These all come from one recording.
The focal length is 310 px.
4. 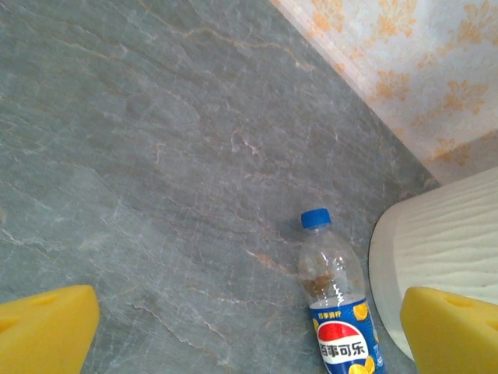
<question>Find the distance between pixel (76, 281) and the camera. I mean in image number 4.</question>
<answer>242 mm</answer>
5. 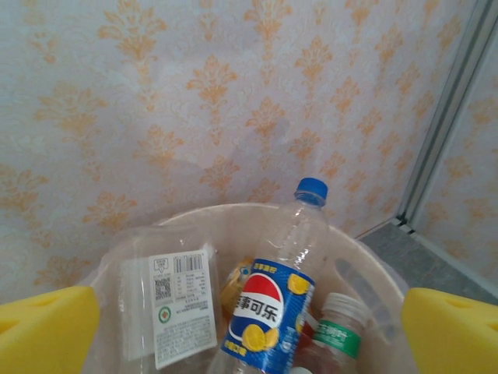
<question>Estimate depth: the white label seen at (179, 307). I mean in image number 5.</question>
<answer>254 mm</answer>
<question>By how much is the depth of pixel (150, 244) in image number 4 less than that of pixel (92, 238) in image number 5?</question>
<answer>80 mm</answer>
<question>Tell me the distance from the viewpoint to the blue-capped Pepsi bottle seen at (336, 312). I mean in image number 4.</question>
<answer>287 mm</answer>
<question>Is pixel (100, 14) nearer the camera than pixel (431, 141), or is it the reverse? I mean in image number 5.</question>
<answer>Pixel (100, 14)</answer>
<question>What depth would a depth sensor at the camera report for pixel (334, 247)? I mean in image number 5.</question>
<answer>301 mm</answer>
